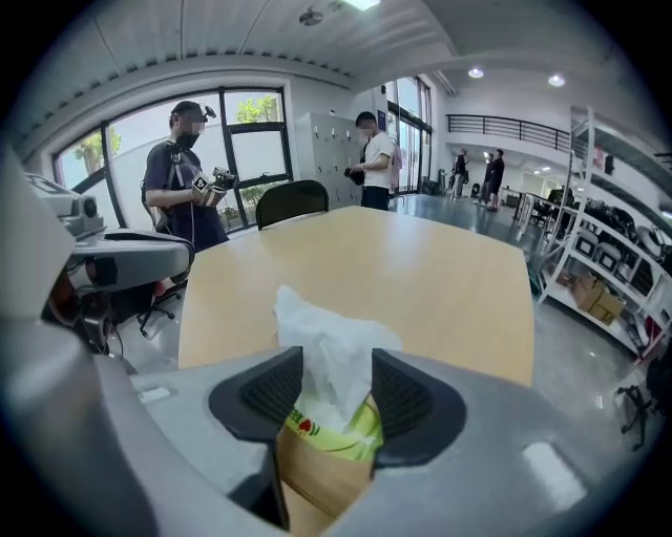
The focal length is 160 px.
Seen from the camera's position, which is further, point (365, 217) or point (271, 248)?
point (365, 217)

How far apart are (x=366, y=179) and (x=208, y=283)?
1764 mm

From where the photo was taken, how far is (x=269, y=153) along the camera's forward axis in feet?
6.318

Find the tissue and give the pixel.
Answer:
(331, 352)

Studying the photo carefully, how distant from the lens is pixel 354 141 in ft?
6.455

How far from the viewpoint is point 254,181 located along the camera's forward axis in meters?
1.974

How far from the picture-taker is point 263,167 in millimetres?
1964

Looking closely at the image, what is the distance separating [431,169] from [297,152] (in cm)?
482.6

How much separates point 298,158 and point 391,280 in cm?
236.2

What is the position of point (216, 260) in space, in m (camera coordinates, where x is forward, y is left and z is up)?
(0.492, 0.441, 0.034)

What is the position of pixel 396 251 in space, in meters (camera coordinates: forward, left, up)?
(0.458, -0.172, 0.056)

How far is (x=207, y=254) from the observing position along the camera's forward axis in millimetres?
542

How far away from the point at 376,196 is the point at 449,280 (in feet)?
5.242

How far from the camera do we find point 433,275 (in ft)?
1.129

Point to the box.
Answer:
(320, 466)

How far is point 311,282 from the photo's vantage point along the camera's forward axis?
358 mm

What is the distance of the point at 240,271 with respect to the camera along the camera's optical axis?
42.3 cm

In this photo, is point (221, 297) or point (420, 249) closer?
point (221, 297)

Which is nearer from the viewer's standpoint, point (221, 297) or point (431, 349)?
point (431, 349)
